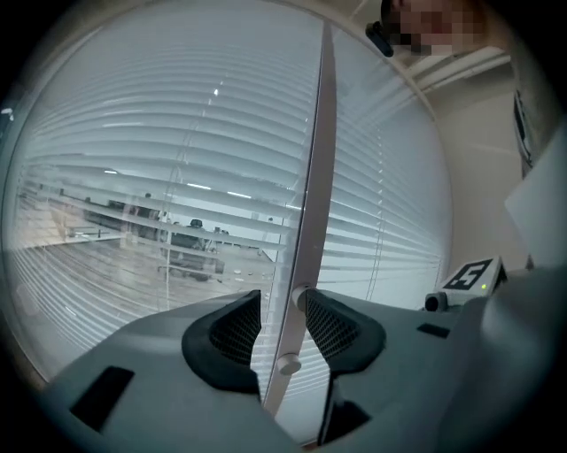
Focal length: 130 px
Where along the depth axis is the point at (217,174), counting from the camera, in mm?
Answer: 138 millimeters
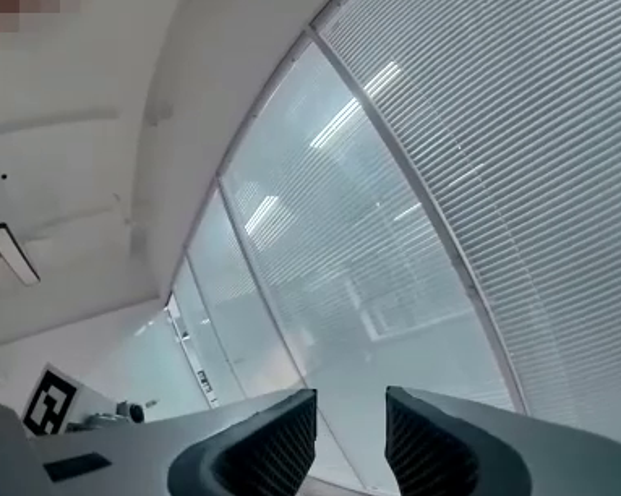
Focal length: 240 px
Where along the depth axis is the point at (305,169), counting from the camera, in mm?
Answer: 1104 millimeters
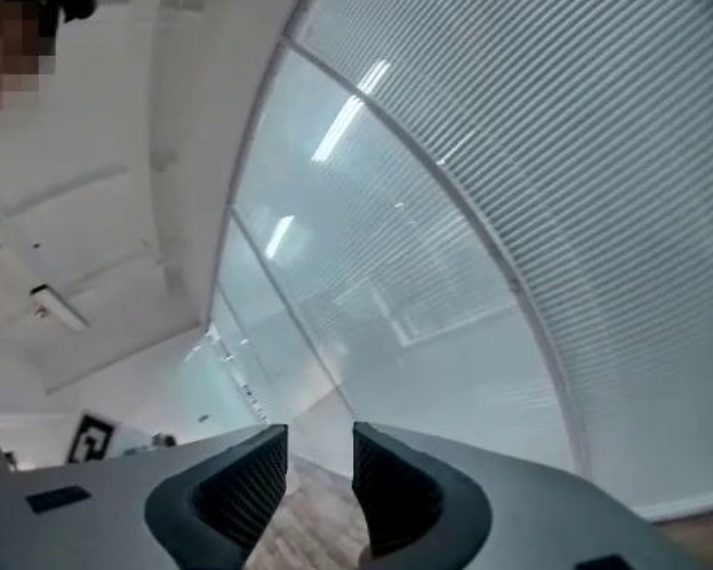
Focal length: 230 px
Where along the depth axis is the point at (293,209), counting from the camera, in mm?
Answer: 1105 millimeters
